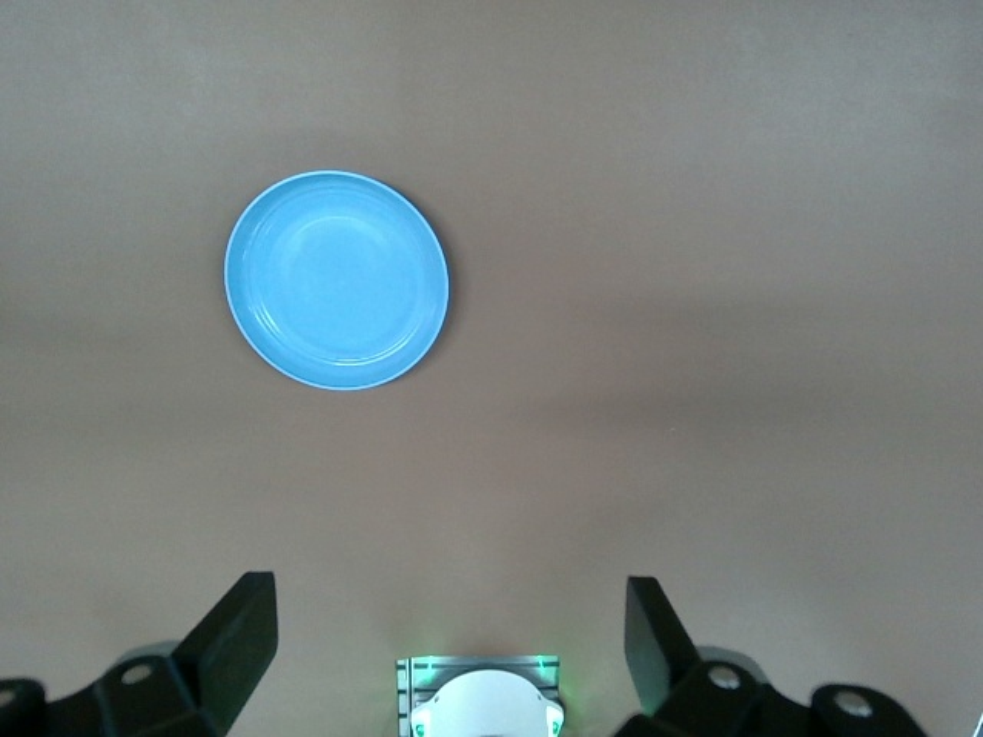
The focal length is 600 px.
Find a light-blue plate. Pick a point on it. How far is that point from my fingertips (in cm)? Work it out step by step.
Where the fingertips would meet: pixel (456, 587), depth ≈ 16.4 cm
Light-blue plate: pixel (335, 267), depth ≈ 54.5 cm
Forward = object depth - fingertip depth = 54.5 - 16.4 = 38.1 cm
Right of the fingertips ≈ -13.6 cm
Down from the fingertips ≈ -15.4 cm
Total distance = √(forward² + right² + down²) = √(38.1² + (-13.6)² + (-15.4)²) = 43.3 cm
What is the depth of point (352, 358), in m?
0.57
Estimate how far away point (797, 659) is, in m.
0.72
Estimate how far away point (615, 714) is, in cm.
73.9
